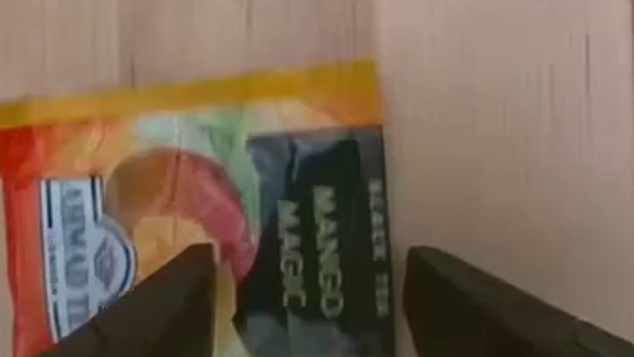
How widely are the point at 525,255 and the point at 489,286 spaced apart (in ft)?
0.037

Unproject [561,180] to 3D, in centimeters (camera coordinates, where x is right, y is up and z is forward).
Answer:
(3.7, 0.0, 9.6)

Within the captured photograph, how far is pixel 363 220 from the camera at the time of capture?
98mm

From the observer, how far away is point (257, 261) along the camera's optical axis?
0.329ft

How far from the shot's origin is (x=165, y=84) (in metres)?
0.100

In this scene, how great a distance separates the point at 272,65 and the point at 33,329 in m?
0.063

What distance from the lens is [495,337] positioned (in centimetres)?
8.0

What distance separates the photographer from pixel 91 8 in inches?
3.96

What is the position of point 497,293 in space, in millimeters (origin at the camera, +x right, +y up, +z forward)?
(24, -16, 86)

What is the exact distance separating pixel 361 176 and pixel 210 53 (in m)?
0.032

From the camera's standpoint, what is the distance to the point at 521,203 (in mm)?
96

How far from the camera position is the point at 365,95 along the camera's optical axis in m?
0.097

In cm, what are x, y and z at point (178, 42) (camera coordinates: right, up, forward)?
(-2.3, 2.3, 10.0)

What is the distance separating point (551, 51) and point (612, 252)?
3.1 centimetres

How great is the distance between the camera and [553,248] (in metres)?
0.096

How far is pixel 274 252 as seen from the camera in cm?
10.0
